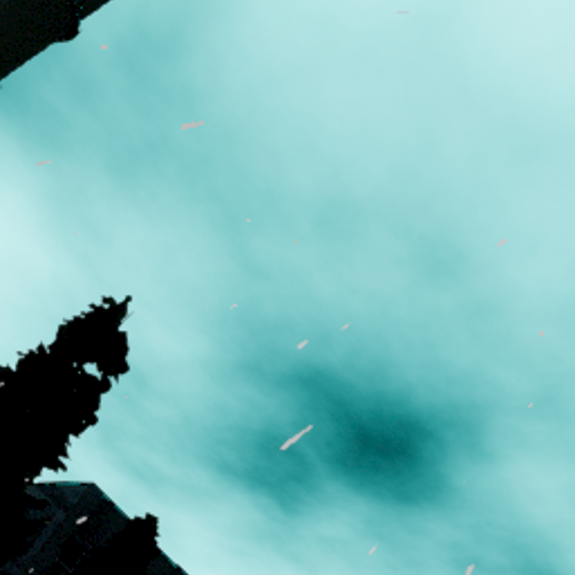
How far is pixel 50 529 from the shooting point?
112ft

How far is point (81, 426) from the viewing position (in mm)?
20308

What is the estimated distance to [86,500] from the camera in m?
35.3

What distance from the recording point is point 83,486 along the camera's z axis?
35866 mm
